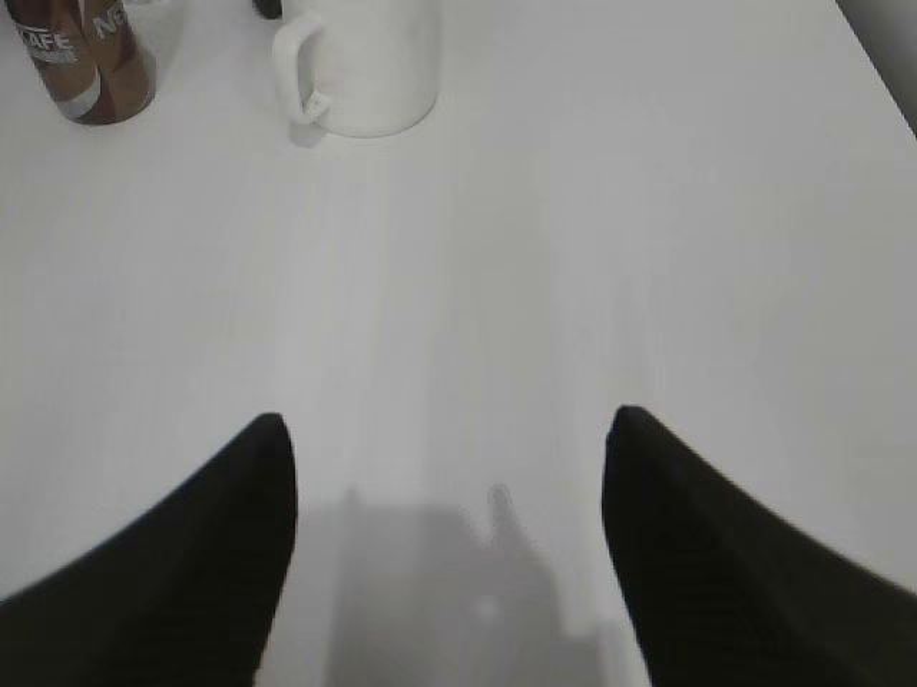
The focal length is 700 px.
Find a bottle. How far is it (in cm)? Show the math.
Location: (80, 43)
Edge pixels: (39, 71), (130, 31)
Size in the image = sqrt((130 - 39)^2 + (71 - 31)^2) = 99 px
Actual size ≈ 4.7 cm
Distance = focal length * actual size / size in the image = 700 * 4.7 / 99 = 33.2 cm
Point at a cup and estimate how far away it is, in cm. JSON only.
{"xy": [367, 56], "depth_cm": 33.4}
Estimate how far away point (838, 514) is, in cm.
25.5
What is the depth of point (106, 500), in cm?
25.2
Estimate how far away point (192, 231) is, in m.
0.333
